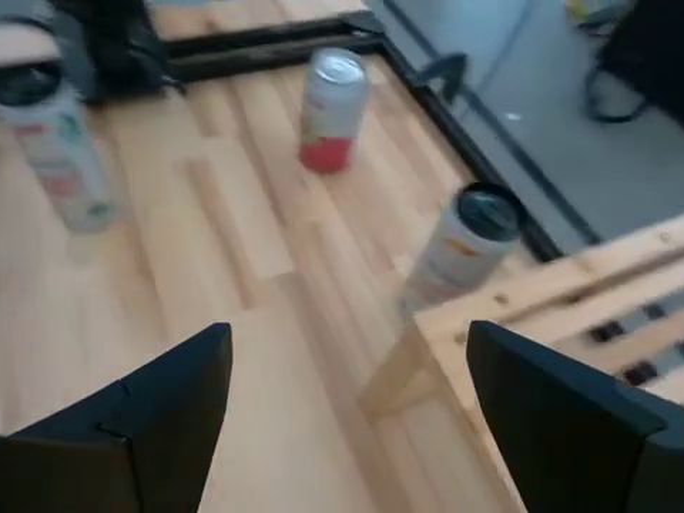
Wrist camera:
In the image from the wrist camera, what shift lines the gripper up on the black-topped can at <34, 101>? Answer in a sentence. Getting the TCP in line with the black-topped can at <34, 101> takes 8.5 in left and 1.8 in up.
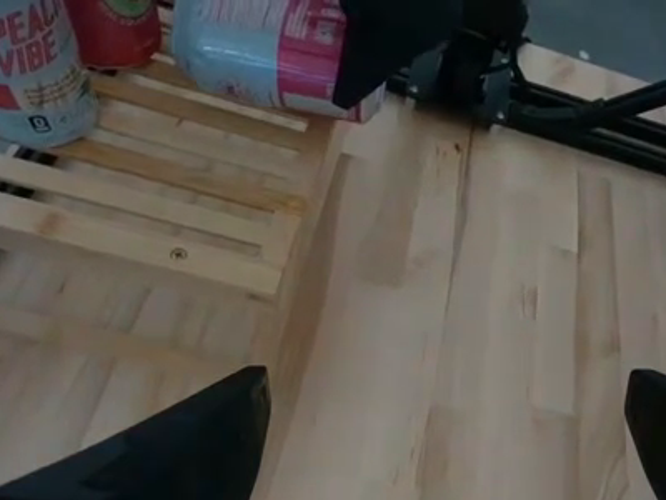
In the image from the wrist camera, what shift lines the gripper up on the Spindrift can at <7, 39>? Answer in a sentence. Getting the TCP in line with the Spindrift can at <7, 39> takes 7.8 in left and 3.4 in up.
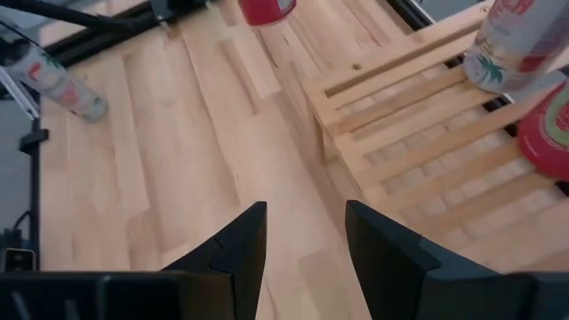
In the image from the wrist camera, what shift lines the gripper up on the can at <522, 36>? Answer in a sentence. Getting the TCP in line with the can at <522, 36> takes 6.1 in right and 2.6 in up.
